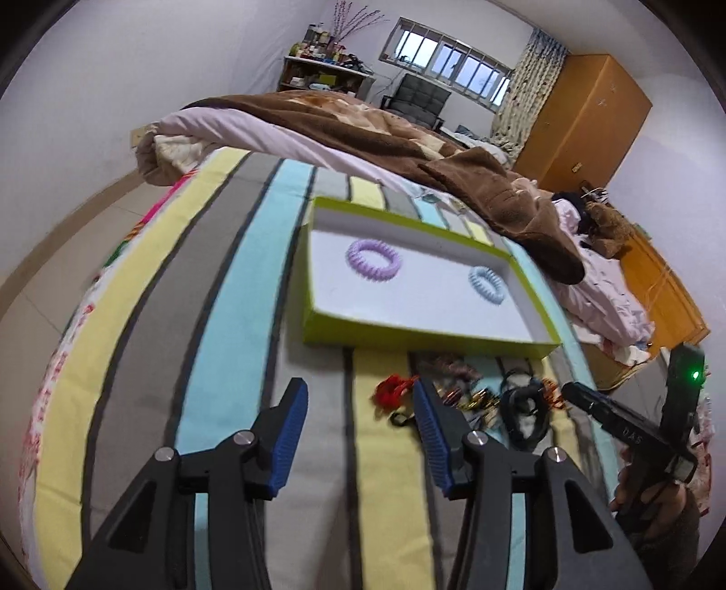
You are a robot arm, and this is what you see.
In camera coordinates, pixel 527,415 has a depth of eight inches.
In camera coordinates, the green-walled white tray near 409,337 has a depth of eight inches.
In camera coordinates, pixel 228,97 has a depth of nineteen inches.
